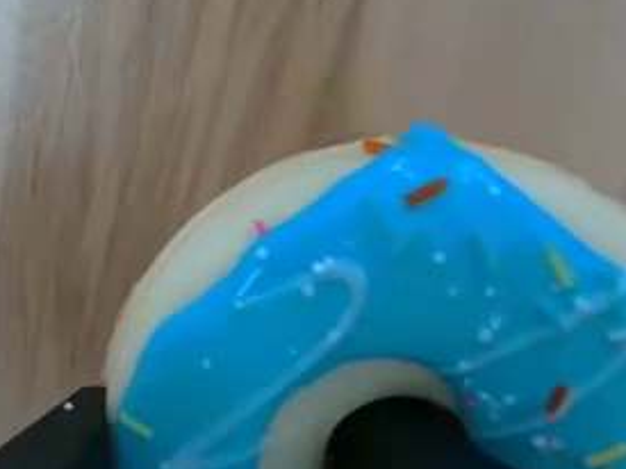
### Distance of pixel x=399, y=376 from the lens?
8.2cm

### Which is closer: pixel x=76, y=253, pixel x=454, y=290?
pixel x=454, y=290

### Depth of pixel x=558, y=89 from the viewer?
10.8cm

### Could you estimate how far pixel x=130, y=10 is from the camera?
9.9cm

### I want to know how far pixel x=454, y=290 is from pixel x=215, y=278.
2.5cm

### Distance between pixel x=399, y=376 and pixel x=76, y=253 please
5.2cm

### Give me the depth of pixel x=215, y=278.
8.0cm

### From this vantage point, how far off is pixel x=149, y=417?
8.1cm

